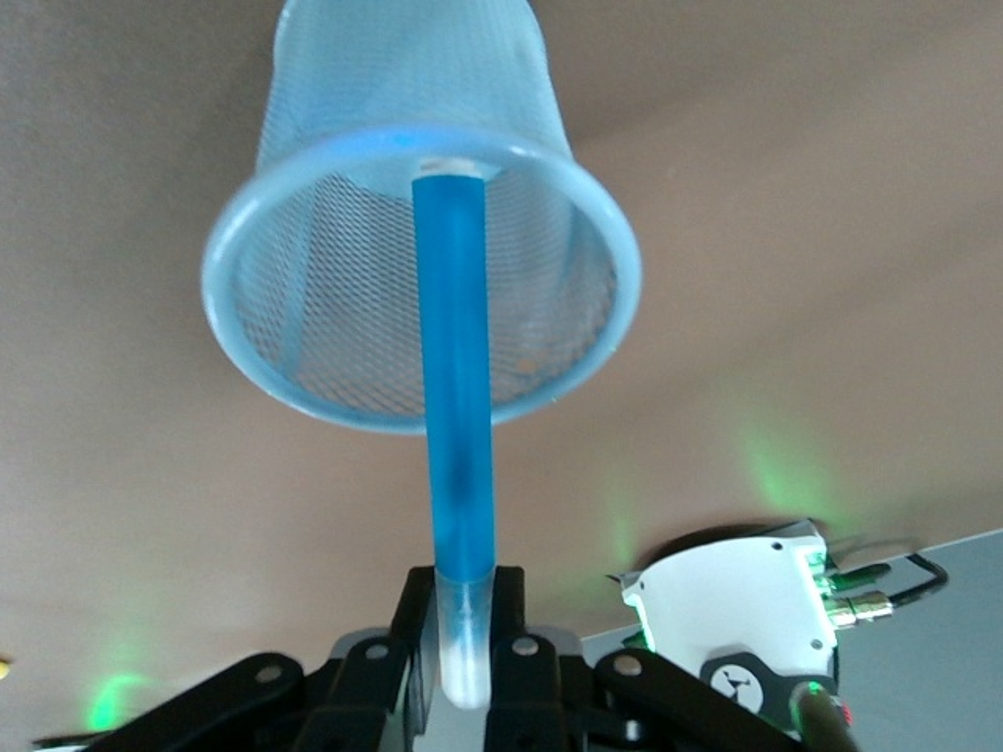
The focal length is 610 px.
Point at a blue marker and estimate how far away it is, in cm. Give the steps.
Location: (455, 423)
Endpoints: (426, 437), (490, 435)
Size in the image = sqrt((490 - 426)**2 + (437 - 435)**2) = 64 px
Actual size ~ 1.4 cm
Distance = focal length * actual size / size in the image = 610 * 1.4 / 64 = 13.3 cm
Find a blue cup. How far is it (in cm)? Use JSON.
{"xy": [358, 270], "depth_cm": 17.5}
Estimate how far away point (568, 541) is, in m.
0.491
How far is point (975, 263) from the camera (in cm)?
27.5
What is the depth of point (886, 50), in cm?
19.1
